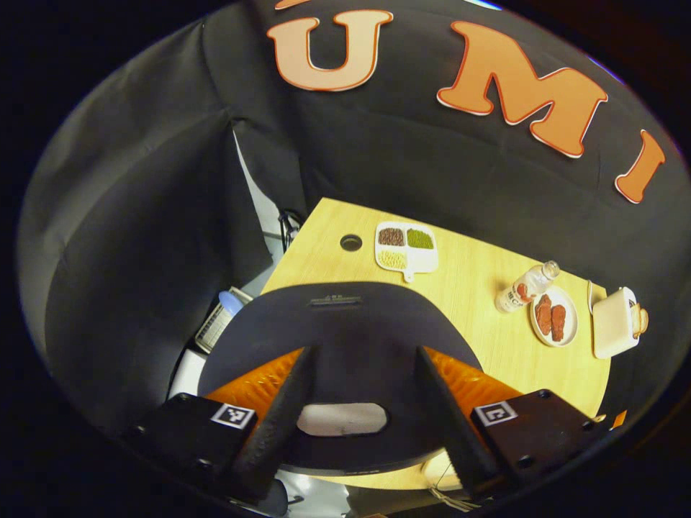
### What distance separates the surface at [447, 116] from the camera?
A. 389 mm B. 756 mm C. 200 mm
A

### Range to the surface at [167, 262]?
A. 172 mm B. 323 mm C. 606 mm
C

### How much distance separates the camera from the surface at [259, 276]?
A. 1349 mm B. 2314 mm
A

### Length of the straight line joining the surface at [447, 116] and the surface at [312, 110]?
A. 382 mm B. 228 mm
A

### Ranking the surface at [173, 291] and the surface at [312, 110] by distance from the camera, which comes out farther?
A. the surface at [312, 110] B. the surface at [173, 291]
B

### At what distance from the camera does the surface at [231, 157] appear?
A. 337 mm B. 725 mm C. 3358 mm D. 1560 mm
B

### So how far away from us is the surface at [319, 151] in this picture?
A. 331 mm B. 678 mm C. 162 mm D. 79 mm
B

